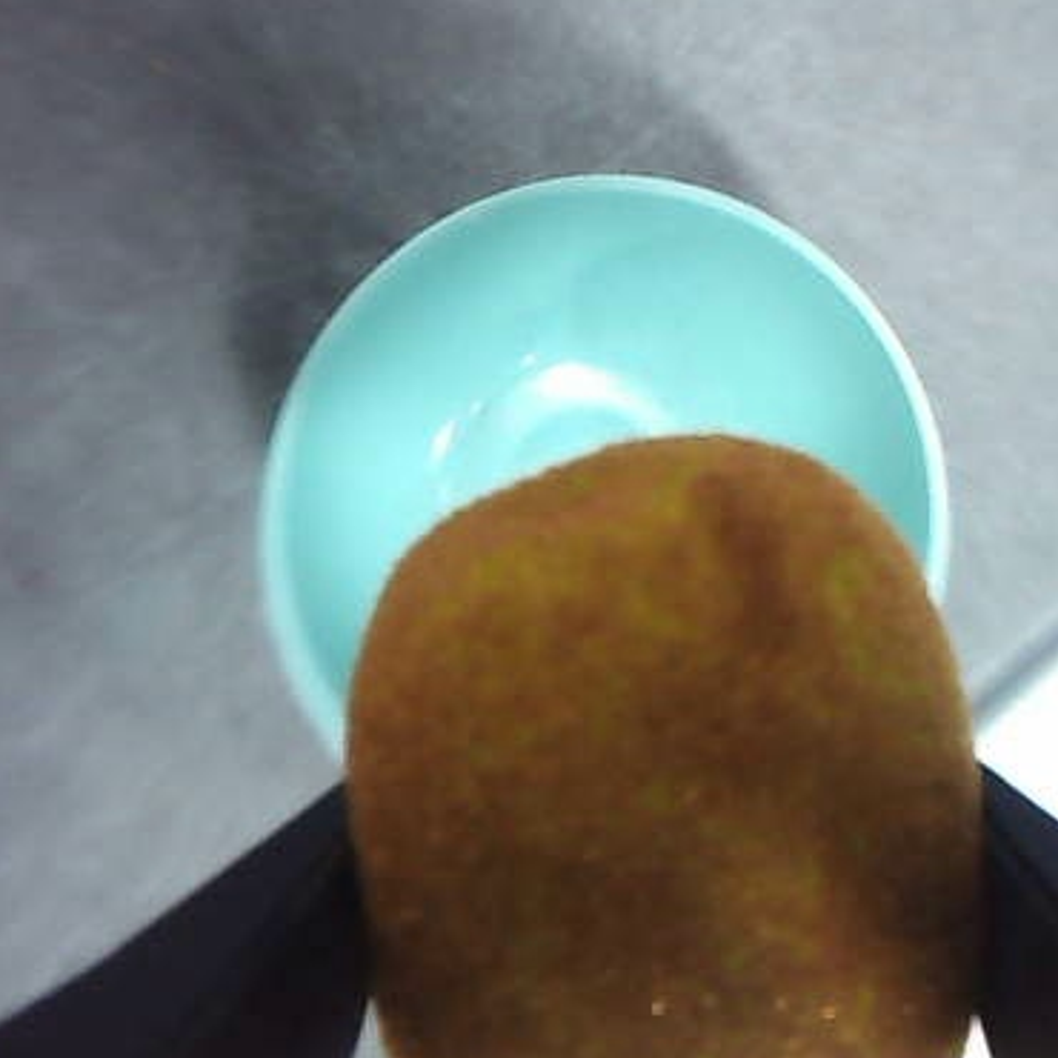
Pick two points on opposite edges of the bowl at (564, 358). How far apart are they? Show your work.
True size ≈ 11.7 cm
Opposite edges: (260, 518), (898, 346)
Size in the image = sqrt((898 - 260)^2 + (518 - 346)^2) = 661 px
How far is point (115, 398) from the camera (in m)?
0.264
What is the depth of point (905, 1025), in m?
0.099
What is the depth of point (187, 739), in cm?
26.8
